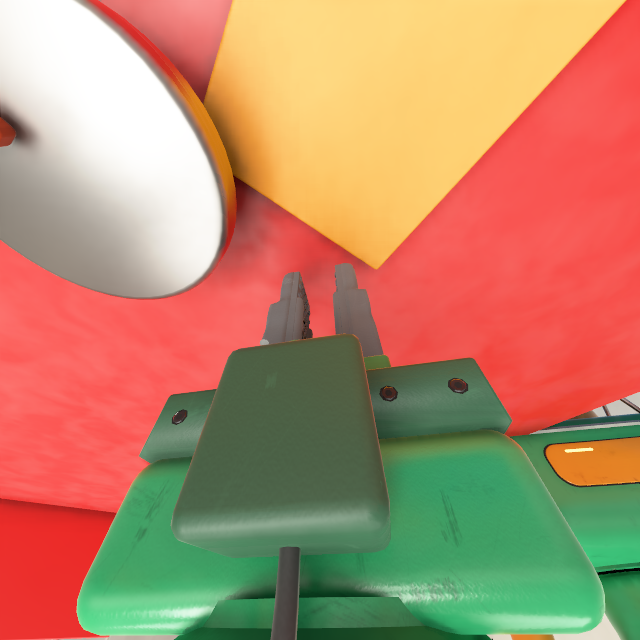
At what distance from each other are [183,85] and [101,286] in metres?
0.098

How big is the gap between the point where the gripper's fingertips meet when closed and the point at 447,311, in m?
0.107

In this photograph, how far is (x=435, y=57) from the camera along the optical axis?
101 mm

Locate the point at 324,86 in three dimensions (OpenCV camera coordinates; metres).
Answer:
(0.002, -0.099, 0.106)

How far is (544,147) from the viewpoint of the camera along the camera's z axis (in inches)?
5.00

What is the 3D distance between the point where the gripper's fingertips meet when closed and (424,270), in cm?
7.4

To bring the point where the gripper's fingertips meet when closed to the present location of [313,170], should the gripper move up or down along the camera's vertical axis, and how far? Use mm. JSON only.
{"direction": "up", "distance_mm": 55}

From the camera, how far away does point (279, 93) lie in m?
0.107

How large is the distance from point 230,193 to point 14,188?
0.081m

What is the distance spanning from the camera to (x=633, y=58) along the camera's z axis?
107 millimetres

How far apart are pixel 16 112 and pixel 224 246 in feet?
0.241

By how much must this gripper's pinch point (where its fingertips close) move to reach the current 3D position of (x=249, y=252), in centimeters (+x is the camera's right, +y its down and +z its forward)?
(-4.7, -2.3, 0.6)

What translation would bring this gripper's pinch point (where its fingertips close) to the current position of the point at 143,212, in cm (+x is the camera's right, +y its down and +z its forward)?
(-7.4, -2.4, -5.4)

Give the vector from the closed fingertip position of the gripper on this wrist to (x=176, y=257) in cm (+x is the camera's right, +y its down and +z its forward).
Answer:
(-6.7, -0.8, -4.1)

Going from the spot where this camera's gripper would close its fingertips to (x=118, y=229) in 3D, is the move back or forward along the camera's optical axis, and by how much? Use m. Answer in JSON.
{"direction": "back", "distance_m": 0.049}

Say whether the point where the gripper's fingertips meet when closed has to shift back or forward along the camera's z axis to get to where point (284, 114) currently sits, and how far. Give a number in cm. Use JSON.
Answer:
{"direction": "back", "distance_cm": 4.5}

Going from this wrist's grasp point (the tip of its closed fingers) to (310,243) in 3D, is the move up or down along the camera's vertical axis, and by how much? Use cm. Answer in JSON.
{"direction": "up", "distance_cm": 2.8}

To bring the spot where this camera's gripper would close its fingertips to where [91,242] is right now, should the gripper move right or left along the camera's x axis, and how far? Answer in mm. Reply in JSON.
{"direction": "left", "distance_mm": 102}

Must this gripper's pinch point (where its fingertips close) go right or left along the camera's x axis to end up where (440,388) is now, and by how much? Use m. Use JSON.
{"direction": "right", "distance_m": 0.031}

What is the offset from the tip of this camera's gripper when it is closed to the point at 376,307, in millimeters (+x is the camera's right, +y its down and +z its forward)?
(43, 11, 36)
